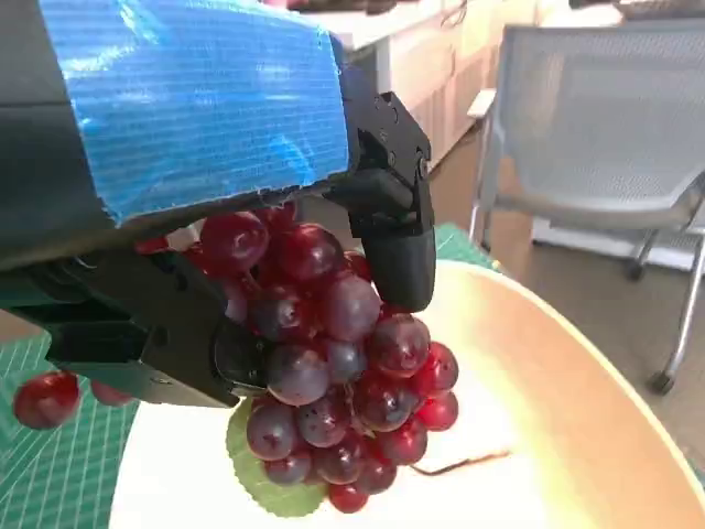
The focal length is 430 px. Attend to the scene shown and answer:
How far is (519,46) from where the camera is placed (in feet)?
2.522

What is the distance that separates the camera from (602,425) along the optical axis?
0.213 m

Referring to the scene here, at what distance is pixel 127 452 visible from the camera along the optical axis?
189 millimetres

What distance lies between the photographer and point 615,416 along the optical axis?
20.8 cm

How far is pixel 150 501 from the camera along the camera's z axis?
0.184m

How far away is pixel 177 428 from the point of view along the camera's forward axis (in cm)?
21.5

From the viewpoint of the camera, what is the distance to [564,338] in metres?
0.233

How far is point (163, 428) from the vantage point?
0.209m
